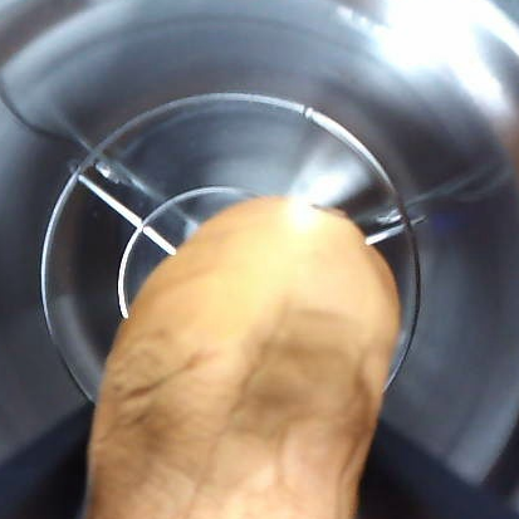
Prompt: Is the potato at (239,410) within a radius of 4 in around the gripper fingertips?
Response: Yep.

